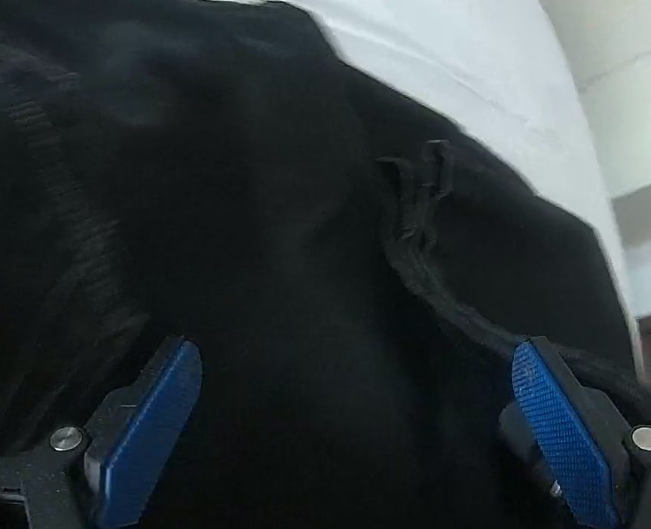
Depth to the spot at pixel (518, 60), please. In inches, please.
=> 16.5
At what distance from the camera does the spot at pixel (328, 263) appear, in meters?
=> 0.167
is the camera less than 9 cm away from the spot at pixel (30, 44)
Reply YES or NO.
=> NO.
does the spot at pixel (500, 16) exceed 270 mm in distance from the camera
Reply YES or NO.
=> YES.
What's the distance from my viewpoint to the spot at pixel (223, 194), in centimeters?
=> 14.5
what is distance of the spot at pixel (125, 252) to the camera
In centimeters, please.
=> 11.8
